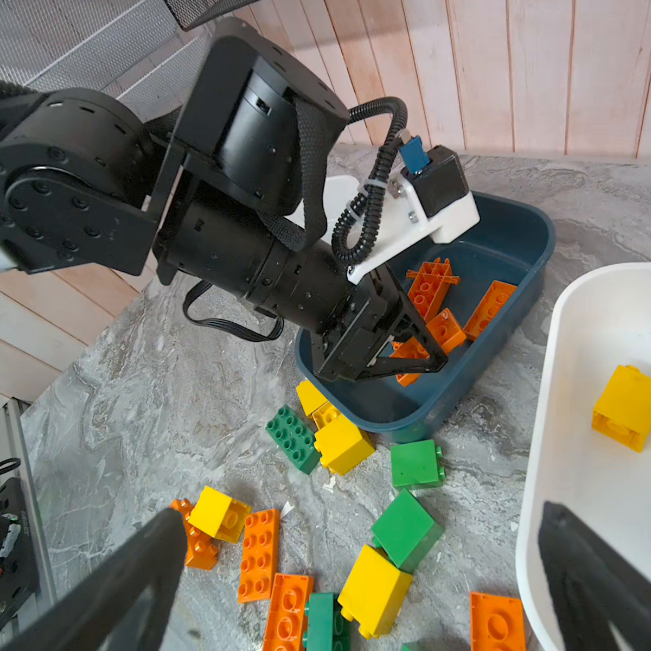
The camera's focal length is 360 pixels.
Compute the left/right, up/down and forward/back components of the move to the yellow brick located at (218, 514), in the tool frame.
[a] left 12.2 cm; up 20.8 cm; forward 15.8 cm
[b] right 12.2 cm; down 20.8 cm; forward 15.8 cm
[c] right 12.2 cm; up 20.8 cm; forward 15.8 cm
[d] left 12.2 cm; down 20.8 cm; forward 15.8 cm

d

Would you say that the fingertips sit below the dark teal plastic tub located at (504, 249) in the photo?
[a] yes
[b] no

a

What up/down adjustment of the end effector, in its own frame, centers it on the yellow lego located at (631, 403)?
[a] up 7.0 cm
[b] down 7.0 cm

b

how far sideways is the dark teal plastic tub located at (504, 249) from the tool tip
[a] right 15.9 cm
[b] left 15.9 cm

a

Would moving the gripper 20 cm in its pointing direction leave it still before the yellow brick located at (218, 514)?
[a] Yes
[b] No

b

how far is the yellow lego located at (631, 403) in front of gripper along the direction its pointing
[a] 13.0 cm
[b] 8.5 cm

a

